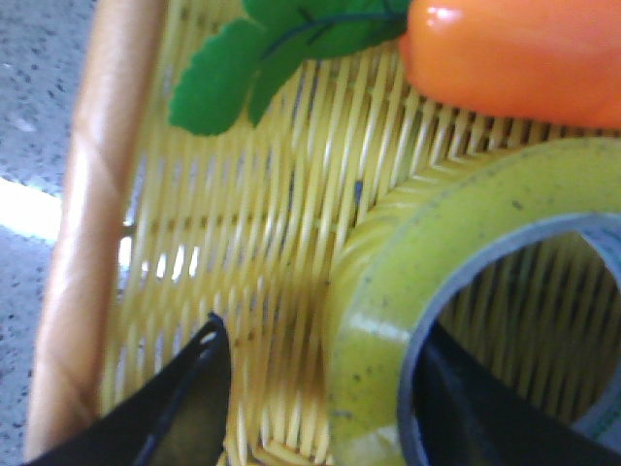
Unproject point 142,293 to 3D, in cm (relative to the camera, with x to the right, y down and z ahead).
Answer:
(-3.8, 1.6, 10.6)

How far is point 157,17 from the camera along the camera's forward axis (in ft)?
0.304

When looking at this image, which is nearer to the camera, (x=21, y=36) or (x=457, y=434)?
(x=457, y=434)

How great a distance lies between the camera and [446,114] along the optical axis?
0.146 meters

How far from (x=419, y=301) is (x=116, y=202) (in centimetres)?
6.4

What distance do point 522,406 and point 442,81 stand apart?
8.0cm

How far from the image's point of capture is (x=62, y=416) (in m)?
0.096

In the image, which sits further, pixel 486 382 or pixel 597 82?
pixel 597 82

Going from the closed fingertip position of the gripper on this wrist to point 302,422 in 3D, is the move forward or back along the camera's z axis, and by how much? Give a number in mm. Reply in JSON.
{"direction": "forward", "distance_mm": 36}

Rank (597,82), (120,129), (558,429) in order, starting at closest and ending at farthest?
(558,429) < (120,129) < (597,82)

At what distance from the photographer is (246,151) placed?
129 millimetres

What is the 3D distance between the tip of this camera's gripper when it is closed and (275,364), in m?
0.038

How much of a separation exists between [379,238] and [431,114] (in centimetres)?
5.7

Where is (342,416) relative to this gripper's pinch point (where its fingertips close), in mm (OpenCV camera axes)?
(5, 8, -18)

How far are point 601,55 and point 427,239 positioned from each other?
6.3 centimetres

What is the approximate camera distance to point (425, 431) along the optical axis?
3.90 inches

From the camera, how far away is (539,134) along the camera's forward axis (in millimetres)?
145

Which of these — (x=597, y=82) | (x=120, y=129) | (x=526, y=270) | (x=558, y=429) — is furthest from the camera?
(x=526, y=270)

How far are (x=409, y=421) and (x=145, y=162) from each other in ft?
0.252

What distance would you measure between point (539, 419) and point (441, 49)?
3.30 inches

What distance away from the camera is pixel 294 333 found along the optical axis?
151 millimetres

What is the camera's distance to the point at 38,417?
3.74 inches

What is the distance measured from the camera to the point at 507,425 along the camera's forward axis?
0.070m

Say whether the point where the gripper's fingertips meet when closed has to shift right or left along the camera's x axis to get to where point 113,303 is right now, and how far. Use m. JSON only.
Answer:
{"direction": "left", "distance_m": 0.042}

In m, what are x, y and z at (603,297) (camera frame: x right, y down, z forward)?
(0.091, 0.023, 0.151)

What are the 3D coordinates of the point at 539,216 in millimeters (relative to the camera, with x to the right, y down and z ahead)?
(46, -1, 97)

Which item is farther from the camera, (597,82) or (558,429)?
(597,82)
